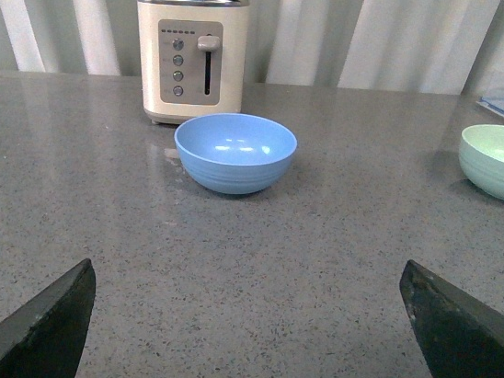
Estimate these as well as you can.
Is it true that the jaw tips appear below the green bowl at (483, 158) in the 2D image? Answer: Yes.
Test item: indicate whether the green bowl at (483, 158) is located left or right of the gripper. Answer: Should be right.
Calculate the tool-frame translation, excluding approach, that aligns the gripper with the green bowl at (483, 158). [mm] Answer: The gripper should go 287 mm right and 92 mm down.
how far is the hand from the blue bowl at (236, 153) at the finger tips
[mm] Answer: Close to 372 mm.
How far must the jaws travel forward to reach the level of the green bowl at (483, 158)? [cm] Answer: Approx. 28.3 cm.
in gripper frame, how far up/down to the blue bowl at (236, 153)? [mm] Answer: For the arm to point straight at the blue bowl at (236, 153), its up/down shift in the gripper frame is 116 mm down.
